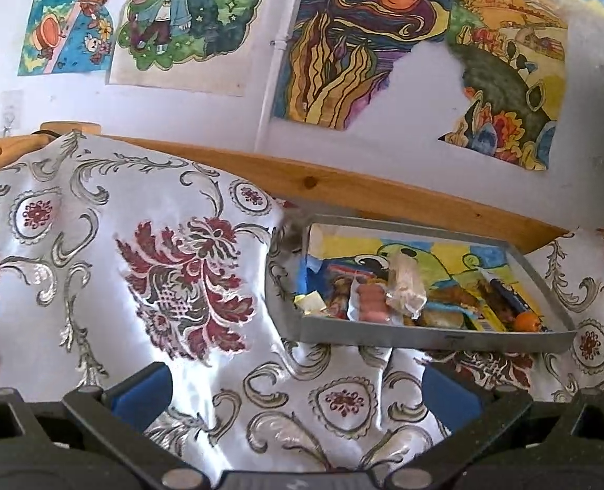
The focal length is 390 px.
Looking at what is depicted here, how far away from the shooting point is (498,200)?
0.67 m

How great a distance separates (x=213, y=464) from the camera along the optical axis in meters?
0.25

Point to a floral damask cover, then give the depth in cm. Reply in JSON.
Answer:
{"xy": [94, 274], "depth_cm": 31.1}

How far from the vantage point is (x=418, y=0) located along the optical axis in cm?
57.5

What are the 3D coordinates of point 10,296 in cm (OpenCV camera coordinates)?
(-26.2, 4.1, 27.7)

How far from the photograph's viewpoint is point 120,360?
0.28 m

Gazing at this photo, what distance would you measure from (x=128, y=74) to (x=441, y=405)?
71.7 centimetres

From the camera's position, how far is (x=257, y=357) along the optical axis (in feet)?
1.24

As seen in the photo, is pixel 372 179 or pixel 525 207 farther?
pixel 525 207

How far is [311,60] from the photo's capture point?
61.2cm

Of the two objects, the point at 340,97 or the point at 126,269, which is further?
the point at 340,97

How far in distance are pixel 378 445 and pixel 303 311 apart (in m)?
0.16

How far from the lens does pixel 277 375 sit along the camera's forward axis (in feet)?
1.23

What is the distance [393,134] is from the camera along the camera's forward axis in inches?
25.53

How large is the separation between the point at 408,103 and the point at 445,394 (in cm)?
60.8

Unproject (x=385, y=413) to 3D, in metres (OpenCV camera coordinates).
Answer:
(0.075, 0.148, 0.317)

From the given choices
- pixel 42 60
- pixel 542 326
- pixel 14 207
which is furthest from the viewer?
pixel 42 60

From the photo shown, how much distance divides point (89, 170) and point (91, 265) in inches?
5.86
